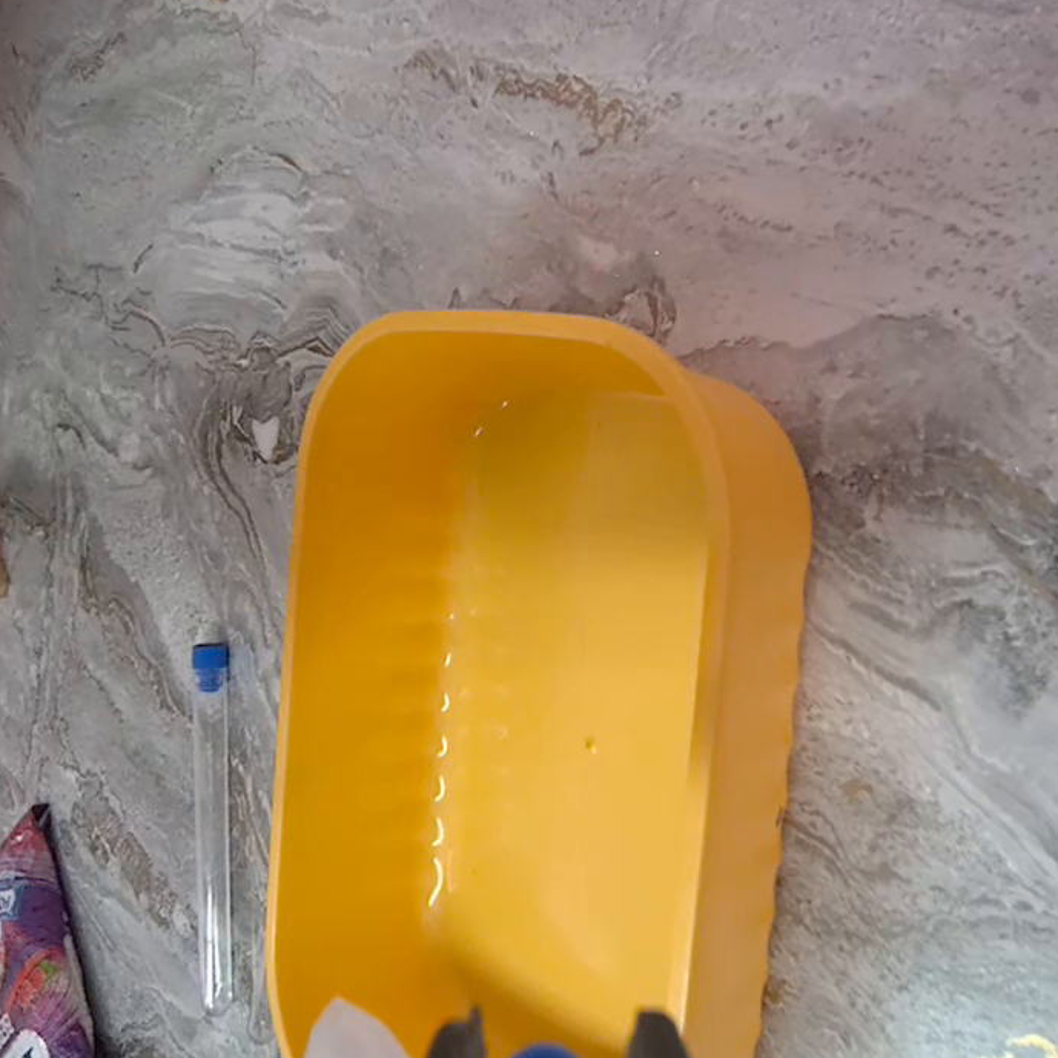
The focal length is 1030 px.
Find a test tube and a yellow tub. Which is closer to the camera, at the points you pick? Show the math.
Test tube: at (206, 651), depth: about 48.0 cm
Yellow tub: at (555, 524), depth: about 34.3 cm
Comparison: 34.3 < 48.0
Answer: yellow tub
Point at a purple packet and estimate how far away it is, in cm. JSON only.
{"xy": [22, 997], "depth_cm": 57.2}
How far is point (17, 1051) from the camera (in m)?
0.578
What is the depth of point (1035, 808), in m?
0.246
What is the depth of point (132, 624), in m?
0.549
